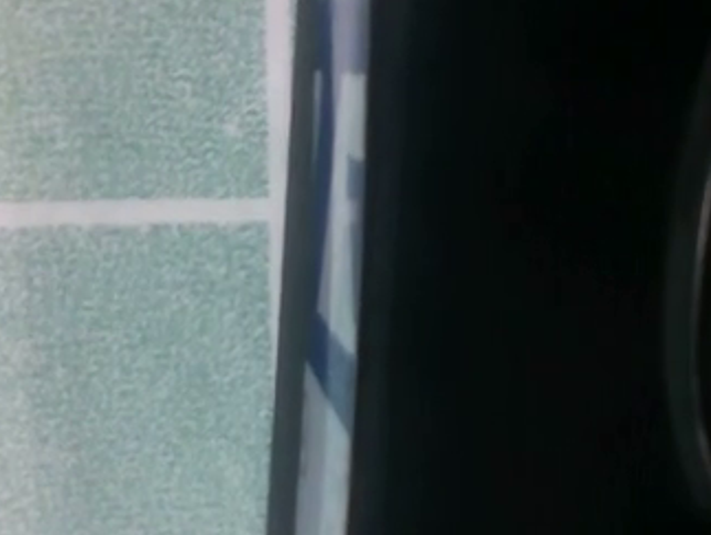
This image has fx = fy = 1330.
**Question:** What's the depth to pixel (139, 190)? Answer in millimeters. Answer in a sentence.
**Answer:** From the lens, pixel (139, 190) is about 160 mm away.

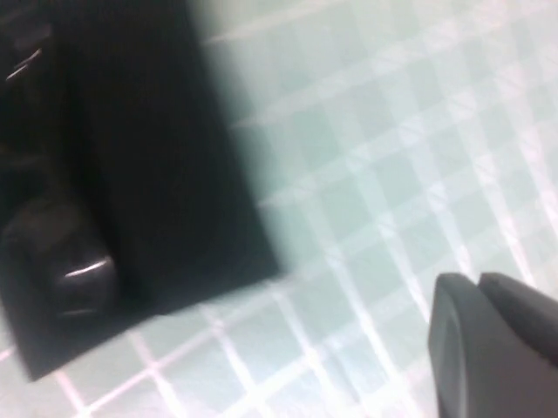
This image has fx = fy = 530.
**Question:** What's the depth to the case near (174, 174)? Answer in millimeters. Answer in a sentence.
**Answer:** From the lens, the case near (174, 174) is about 300 mm away.

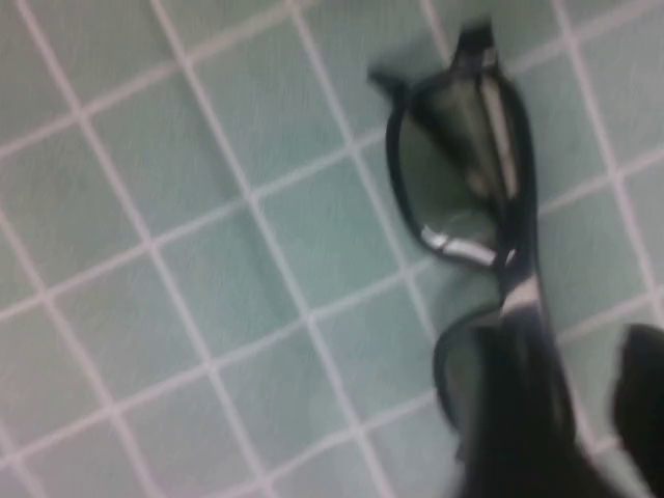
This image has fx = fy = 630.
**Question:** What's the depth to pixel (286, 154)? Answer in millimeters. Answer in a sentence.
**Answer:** From the lens, pixel (286, 154) is about 220 mm away.

